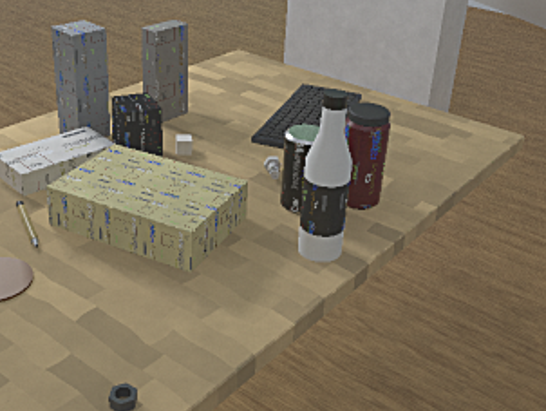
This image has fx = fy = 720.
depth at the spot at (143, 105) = 116.2 cm
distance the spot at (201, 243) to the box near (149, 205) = 8.8 cm
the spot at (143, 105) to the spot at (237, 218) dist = 27.1 cm
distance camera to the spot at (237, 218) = 103.8 cm
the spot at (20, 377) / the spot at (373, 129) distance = 57.3 cm
